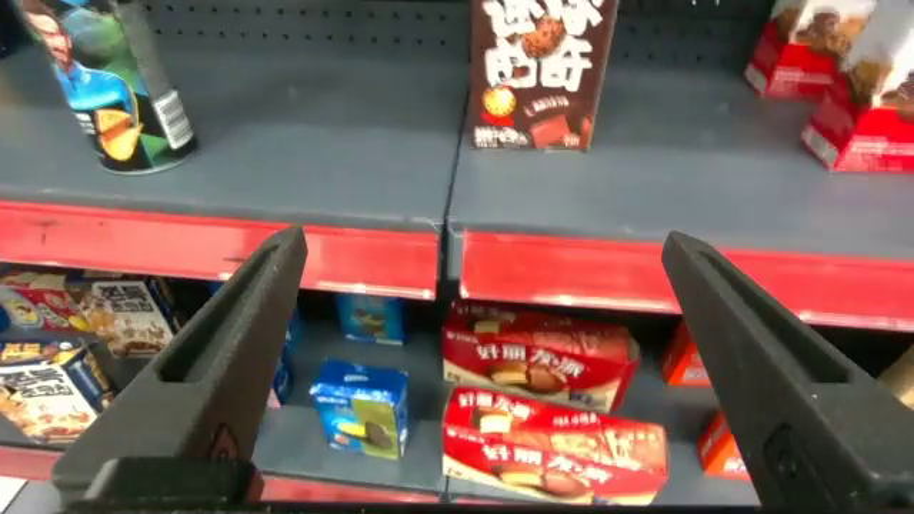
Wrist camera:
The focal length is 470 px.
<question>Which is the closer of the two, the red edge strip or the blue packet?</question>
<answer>The red edge strip.</answer>
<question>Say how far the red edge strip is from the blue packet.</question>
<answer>About 27.8 cm.</answer>
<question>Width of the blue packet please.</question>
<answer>About 10.4 cm.</answer>
